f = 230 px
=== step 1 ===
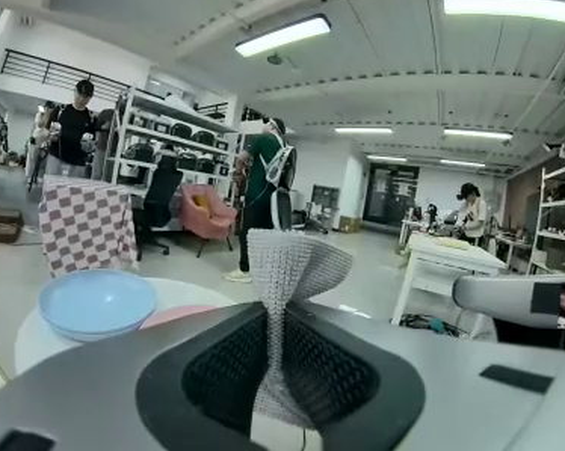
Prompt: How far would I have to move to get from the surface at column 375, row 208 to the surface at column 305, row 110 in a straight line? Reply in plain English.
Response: Just about 3.50 m.

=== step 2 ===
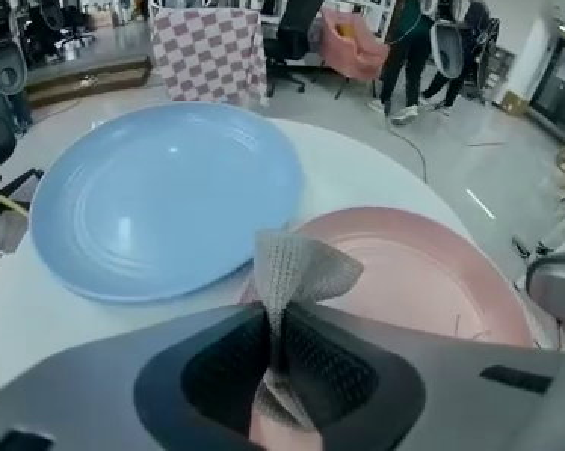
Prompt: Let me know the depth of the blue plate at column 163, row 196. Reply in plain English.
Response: Close to 0.20 m.

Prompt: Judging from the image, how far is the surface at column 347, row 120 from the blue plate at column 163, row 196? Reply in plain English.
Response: roughly 1.88 m

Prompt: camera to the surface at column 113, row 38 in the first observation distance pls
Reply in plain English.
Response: Around 1.85 m.

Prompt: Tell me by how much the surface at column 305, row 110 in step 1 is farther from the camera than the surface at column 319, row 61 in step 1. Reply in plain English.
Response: I'd say 1.77 m.

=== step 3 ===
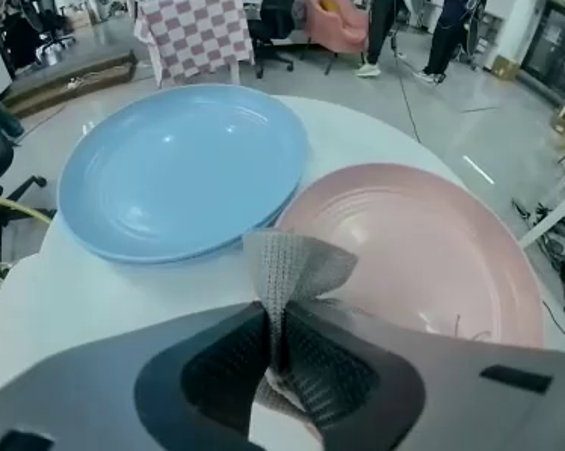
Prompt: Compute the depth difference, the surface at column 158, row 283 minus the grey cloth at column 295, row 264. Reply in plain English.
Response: Approximately 0.07 m.

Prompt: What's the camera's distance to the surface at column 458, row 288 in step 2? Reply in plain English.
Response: Estimated at 0.18 m.

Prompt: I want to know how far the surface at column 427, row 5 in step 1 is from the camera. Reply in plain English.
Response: 1.27 m.

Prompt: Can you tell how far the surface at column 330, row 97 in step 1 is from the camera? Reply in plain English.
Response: The camera is 3.56 m from the surface at column 330, row 97 in step 1.

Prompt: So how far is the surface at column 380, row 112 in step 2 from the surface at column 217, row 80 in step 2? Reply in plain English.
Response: It's about 1.54 m.

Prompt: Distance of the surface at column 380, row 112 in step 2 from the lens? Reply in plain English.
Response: It's 1.93 m away.

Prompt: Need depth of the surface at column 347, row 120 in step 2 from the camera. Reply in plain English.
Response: Depth: 1.74 m.

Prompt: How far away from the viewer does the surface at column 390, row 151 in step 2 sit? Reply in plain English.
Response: That's 1.55 m.

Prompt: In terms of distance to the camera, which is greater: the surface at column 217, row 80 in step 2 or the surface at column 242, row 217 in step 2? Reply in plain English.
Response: It's the surface at column 217, row 80 in step 2.

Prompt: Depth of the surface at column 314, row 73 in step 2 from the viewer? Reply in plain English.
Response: I'd say 2.35 m.

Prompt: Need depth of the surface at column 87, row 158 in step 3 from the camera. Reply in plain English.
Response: 0.19 m or so.

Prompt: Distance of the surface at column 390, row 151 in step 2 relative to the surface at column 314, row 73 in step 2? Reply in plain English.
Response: It's about 1.56 m.

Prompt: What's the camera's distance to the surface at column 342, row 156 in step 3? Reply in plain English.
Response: Roughly 0.26 m.

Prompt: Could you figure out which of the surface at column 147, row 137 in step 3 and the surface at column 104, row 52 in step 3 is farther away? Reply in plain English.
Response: I'd go with the surface at column 104, row 52 in step 3.

